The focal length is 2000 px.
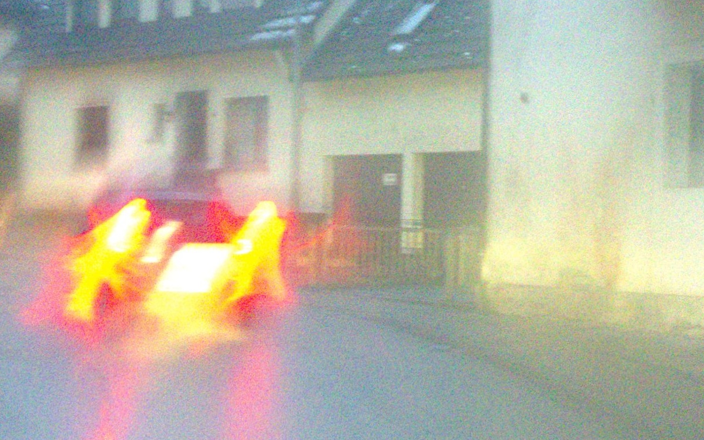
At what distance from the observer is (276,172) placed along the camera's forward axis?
3625 centimetres

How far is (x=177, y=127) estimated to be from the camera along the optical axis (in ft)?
129

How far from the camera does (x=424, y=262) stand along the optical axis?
29.4m

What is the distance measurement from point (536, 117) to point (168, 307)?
17.0 feet

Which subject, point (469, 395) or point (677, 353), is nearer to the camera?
point (469, 395)

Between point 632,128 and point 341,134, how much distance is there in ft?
48.4

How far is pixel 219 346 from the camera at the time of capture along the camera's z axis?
19709mm

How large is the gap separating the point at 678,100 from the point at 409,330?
371cm

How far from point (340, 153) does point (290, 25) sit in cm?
249

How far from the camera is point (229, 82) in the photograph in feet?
124

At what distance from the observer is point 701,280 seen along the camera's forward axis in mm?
19105

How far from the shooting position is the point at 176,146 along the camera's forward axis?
39.2 meters

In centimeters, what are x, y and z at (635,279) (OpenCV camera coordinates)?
(288, 60, 2029)

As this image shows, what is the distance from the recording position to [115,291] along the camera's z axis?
19621 mm

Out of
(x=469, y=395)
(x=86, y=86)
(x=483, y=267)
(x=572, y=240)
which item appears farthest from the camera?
(x=86, y=86)

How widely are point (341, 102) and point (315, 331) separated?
48.9ft

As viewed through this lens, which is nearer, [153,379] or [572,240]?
[153,379]

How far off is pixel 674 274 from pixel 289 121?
17188 millimetres

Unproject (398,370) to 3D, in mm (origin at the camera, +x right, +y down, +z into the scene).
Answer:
(391, 1256, 16815)

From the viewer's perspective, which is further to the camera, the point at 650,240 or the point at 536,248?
the point at 536,248

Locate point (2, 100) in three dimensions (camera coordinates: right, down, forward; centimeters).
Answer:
(-790, -269, 4518)

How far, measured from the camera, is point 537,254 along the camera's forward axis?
22.3m

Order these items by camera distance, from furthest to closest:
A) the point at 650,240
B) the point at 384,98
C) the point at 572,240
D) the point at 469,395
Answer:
1. the point at 384,98
2. the point at 572,240
3. the point at 650,240
4. the point at 469,395
